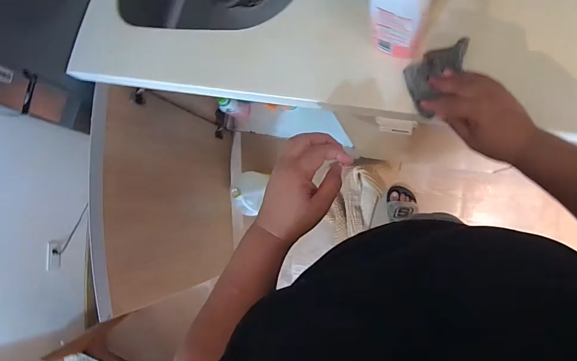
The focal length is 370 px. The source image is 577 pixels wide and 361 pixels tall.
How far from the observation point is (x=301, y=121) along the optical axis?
4.070 feet

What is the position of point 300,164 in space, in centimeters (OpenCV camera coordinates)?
(1.4, -1.8, 40.1)

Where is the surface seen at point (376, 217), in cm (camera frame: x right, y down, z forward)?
(30.5, 13.5, 127.0)

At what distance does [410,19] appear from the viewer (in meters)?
0.33

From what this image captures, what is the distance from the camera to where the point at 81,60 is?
59.2cm

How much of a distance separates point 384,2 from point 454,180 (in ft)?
3.43

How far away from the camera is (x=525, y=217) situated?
1.18 m

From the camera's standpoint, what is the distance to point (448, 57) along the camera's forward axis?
42.4cm

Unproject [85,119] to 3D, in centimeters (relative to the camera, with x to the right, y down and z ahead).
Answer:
(-45.1, -10.9, 71.3)

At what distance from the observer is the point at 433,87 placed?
16.38 inches

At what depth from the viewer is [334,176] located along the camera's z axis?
42.5 cm

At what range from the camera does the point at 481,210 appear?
3.945 ft

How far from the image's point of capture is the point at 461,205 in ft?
3.97

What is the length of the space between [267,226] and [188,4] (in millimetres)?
606
